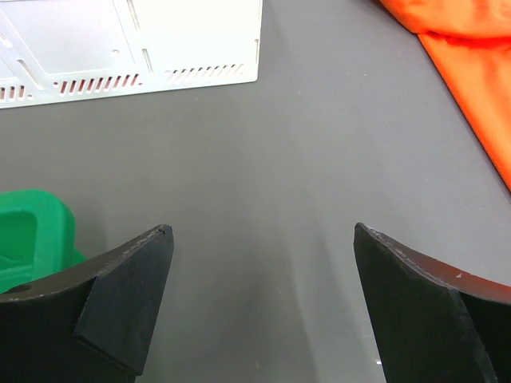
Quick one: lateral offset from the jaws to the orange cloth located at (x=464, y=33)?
Right by 183 mm
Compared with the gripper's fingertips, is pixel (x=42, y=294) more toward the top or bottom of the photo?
Bottom
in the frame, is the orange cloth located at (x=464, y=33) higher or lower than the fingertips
Higher
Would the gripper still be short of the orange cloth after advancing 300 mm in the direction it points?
No
